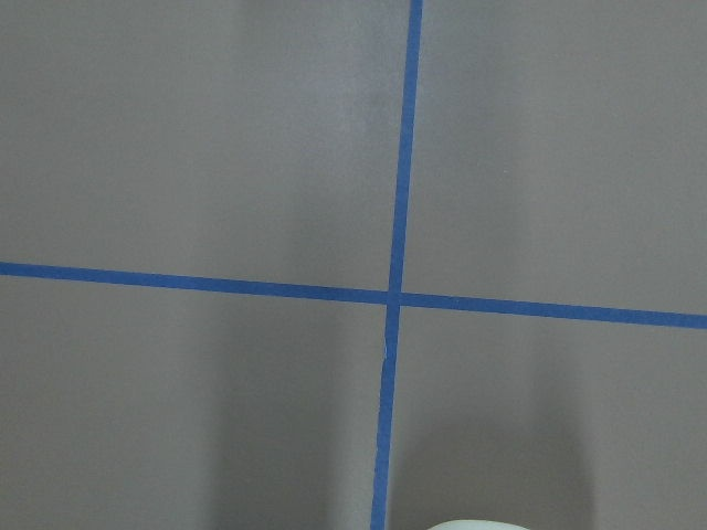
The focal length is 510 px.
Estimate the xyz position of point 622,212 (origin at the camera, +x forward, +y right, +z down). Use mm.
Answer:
(383, 201, -38)

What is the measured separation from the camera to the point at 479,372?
0.373 meters

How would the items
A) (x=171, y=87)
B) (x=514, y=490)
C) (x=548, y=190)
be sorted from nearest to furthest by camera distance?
(x=514, y=490), (x=548, y=190), (x=171, y=87)

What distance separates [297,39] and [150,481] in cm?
36.0

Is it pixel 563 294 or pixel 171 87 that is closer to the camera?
pixel 563 294

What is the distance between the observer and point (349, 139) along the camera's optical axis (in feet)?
1.316

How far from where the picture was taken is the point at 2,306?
0.396m

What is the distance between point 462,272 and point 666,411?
0.571 ft

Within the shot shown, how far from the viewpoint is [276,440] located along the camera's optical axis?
0.373 metres

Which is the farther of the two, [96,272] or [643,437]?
[96,272]

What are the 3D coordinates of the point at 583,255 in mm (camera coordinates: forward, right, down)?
(381, 171, -6)

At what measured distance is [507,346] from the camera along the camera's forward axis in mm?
374

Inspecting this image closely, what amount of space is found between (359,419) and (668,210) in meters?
0.278

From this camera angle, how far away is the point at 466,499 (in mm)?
361

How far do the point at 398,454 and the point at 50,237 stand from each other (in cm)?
31.6

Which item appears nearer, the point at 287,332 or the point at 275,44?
the point at 287,332

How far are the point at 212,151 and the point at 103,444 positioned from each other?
0.237 meters

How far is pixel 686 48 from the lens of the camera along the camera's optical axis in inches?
15.68

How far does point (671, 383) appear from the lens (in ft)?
1.198

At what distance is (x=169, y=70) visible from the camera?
0.417m

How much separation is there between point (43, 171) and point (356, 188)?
0.252 m

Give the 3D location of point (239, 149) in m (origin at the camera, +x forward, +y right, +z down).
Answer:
(0.404, -0.092, -0.090)

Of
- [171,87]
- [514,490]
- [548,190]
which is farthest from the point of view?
[171,87]
